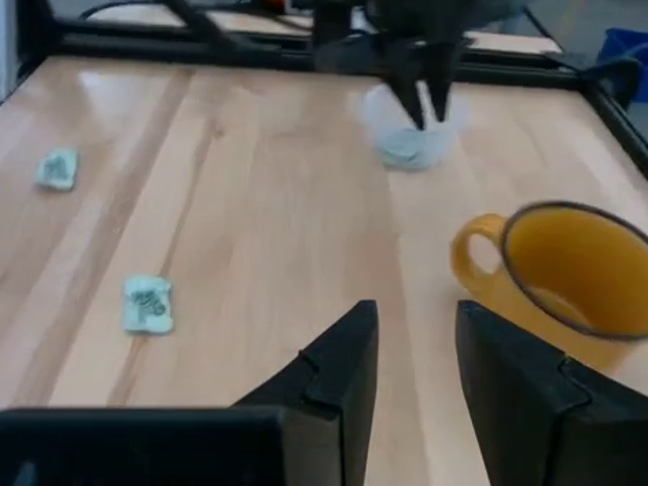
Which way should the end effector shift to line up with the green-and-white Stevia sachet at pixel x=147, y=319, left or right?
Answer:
left
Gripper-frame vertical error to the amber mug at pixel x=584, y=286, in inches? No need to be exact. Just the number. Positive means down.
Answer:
4
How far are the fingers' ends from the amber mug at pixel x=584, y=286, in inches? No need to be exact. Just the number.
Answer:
11
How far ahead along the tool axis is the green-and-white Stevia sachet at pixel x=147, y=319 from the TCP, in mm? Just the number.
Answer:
176
